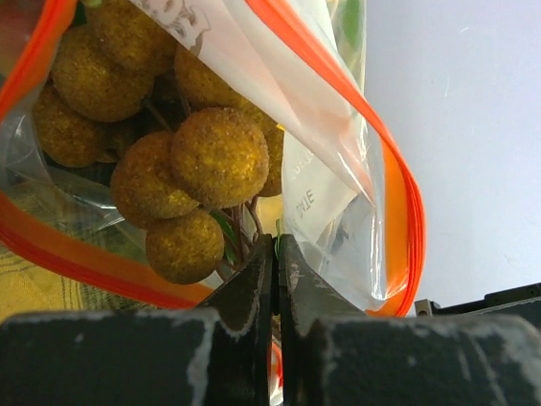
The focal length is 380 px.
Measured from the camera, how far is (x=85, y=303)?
164 mm

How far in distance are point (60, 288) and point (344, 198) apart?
4.70 inches

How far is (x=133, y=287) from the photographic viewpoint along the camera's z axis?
146mm

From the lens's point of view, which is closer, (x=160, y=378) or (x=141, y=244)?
(x=160, y=378)

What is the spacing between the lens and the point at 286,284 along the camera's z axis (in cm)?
9.5

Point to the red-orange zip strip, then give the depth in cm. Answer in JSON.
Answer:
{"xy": [23, 217], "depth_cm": 13.6}

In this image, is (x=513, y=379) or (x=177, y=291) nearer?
(x=513, y=379)

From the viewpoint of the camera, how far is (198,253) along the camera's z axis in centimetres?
12.4

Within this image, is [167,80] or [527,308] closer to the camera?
[167,80]

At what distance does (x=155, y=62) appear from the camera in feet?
0.387

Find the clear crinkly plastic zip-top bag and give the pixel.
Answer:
(328, 170)

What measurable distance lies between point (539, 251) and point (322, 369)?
77.7cm

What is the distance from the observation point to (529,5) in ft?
2.129

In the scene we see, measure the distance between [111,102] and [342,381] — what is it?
11.8 cm

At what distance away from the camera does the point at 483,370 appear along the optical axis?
1.21 inches

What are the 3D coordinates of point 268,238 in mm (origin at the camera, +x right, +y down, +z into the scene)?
(-1, 13, 138)

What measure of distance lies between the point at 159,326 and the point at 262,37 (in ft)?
0.290

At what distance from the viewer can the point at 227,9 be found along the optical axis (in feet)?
0.319

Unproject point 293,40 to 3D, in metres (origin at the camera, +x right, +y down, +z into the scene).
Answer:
(0.006, -0.044, 0.101)
